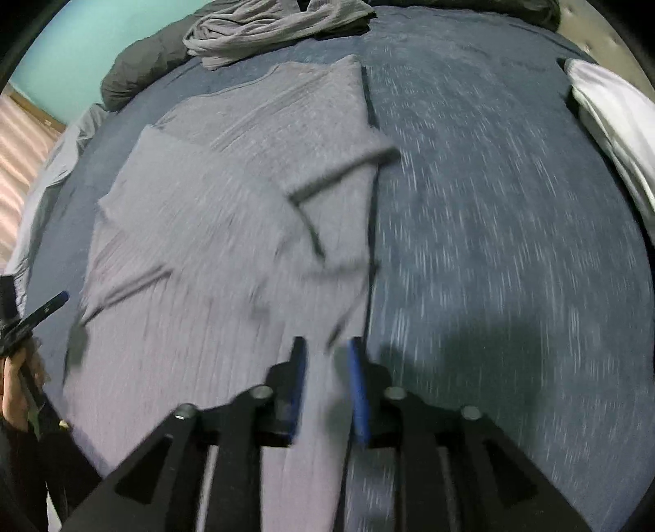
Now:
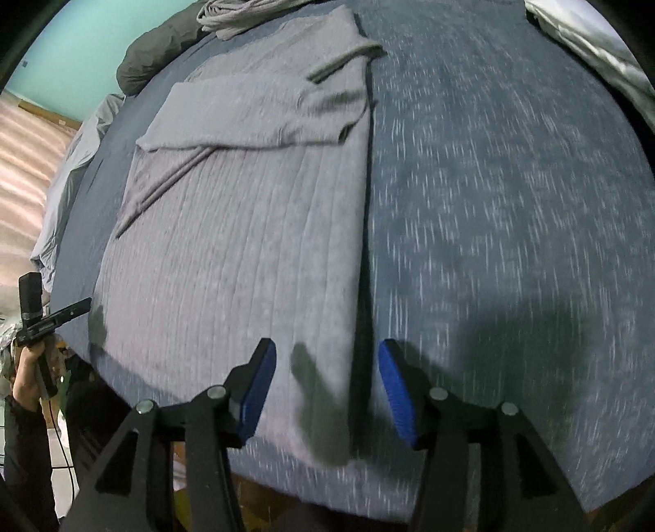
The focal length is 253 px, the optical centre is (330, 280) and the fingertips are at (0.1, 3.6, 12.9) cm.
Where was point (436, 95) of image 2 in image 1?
[458, 276]
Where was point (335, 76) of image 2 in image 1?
[328, 194]
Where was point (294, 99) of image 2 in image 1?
[271, 245]
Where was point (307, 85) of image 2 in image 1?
[290, 221]
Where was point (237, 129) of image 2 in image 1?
[200, 258]
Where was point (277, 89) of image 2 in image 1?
[251, 213]
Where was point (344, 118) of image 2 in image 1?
[335, 303]
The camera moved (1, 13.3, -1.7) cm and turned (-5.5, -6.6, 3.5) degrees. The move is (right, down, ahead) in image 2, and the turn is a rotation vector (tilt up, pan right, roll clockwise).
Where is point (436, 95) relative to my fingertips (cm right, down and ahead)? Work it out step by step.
Same point in image 1: (458, 276)
Lens distortion: too large to triangulate
Estimated depth ≈ 15.9 cm
Right of the camera ≈ 9.2 cm
Down from the camera ≈ -15.9 cm
Offset = (right, down, depth) - fingertips = (9.2, -15.9, 15.9) - (0.1, 3.6, 12.9) = (9.1, -19.5, 3.0) cm
Between the fingers? no
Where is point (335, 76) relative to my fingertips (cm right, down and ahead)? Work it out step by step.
Same point in image 1: (328, 194)
Lens distortion: too large to triangulate
Estimated depth ≈ 20.1 cm
Right of the camera ≈ 0.5 cm
Down from the camera ≈ -21.5 cm
Offset = (right, down, depth) - fingertips = (0.5, -21.5, 20.1) - (0.1, 3.6, 12.9) = (0.4, -25.1, 7.2) cm
Between the fingers? no
